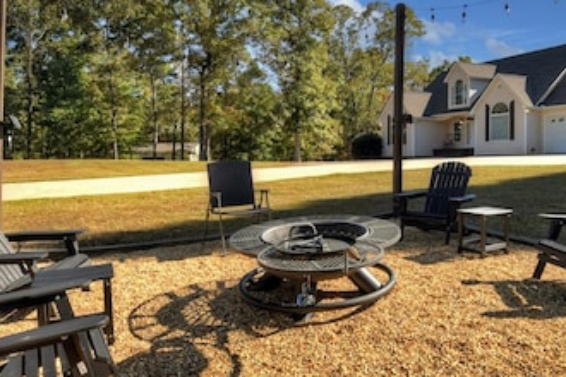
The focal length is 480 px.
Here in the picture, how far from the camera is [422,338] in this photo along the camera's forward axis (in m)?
3.45

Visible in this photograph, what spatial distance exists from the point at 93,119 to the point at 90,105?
0.94 m

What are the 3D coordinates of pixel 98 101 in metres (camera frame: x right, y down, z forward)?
(-12.29, -5.96, 33.44)

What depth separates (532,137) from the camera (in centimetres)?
2530

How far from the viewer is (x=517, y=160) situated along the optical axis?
19691mm

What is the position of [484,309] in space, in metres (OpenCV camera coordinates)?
(1.66, 0.98, 3.93)

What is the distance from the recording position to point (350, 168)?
59.7ft

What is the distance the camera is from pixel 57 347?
2.93 metres

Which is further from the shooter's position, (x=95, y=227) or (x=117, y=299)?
(x=95, y=227)

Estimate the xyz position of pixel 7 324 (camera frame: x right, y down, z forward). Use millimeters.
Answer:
(-2207, 1085, 4216)

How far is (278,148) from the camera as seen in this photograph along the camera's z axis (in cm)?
3482

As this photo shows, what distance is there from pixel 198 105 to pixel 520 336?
28622 mm

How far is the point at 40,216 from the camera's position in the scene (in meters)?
9.01

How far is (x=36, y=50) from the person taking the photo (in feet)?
108

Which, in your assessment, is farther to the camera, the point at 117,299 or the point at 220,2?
the point at 220,2

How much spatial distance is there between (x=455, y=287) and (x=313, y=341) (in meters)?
1.71

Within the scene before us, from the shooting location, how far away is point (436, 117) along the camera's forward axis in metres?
29.7

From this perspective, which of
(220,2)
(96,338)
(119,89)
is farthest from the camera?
(119,89)

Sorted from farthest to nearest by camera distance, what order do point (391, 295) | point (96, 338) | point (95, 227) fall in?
point (95, 227)
point (391, 295)
point (96, 338)

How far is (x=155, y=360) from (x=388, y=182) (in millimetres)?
10231

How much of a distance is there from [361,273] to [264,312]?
2.83 ft

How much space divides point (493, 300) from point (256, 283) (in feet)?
6.77

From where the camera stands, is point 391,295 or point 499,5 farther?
point 499,5
